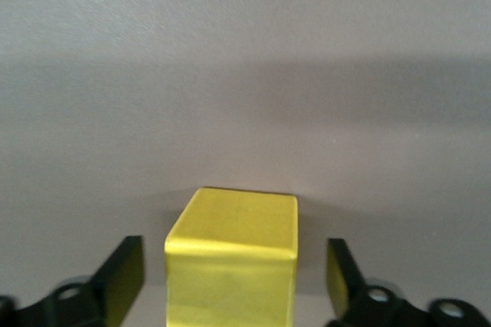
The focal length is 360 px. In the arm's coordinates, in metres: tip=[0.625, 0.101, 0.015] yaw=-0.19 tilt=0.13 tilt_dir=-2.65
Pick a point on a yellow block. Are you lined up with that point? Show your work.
Yellow block: pixel (233, 268)
Spot straight below the gripper: (238, 251)
Error right in the image ~ 0.004 m
Error up in the image ~ 0.014 m (as if seen from straight overhead; perspective puts the point's pixel below the landing spot)
Image right, in the arm's axes = (cos(yaw), sin(yaw)) = (cos(-0.19), sin(-0.19)) = (0.982, -0.189)
Image up, in the arm's axes = (-sin(yaw), cos(yaw)) = (0.189, 0.982)
Move = error right * image right + error up * image up = 0.004 * (0.982, -0.189) + 0.014 * (0.189, 0.982) = (0.007, 0.013) m
New position = tip + move = (0.625, 0.101) + (0.007, 0.013) = (0.632, 0.114) m
Length of the move = sqrt(0.007**2 + 0.013**2) = 0.015 m
Lined up (within 0.02 m)? 0.015 < 0.02, so yes
